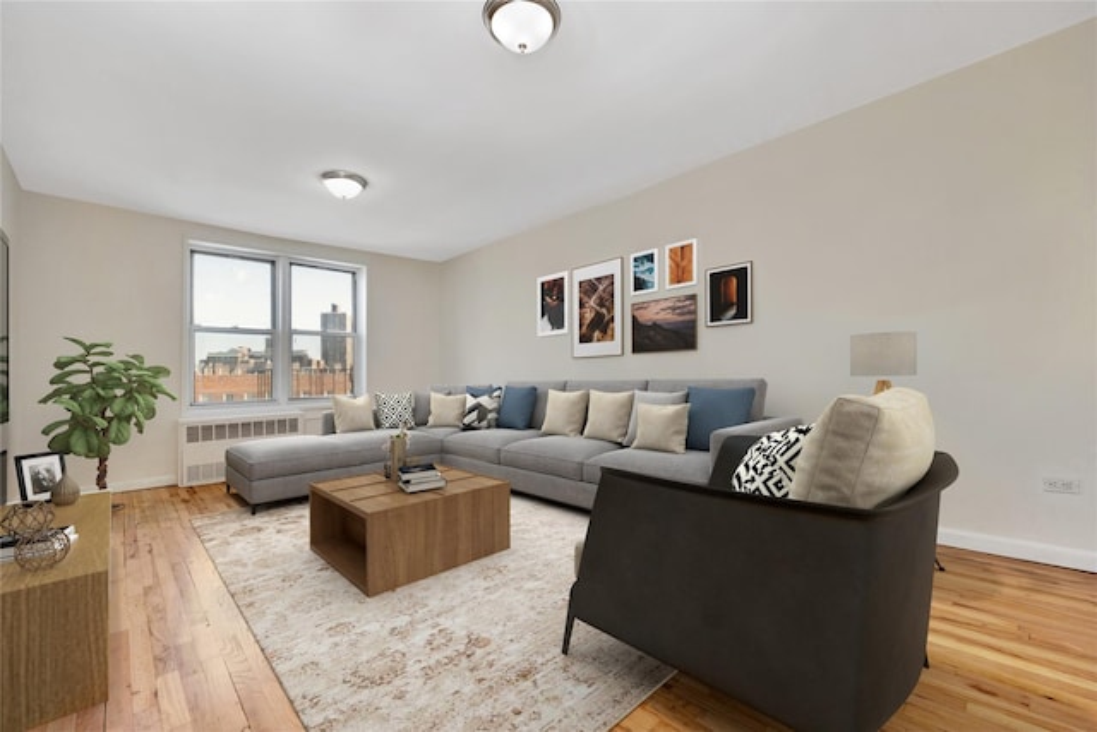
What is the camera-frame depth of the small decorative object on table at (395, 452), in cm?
270.9
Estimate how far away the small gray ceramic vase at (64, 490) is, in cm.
224.8
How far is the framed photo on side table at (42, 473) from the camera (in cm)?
266.4
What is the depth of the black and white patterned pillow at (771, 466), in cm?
145.7
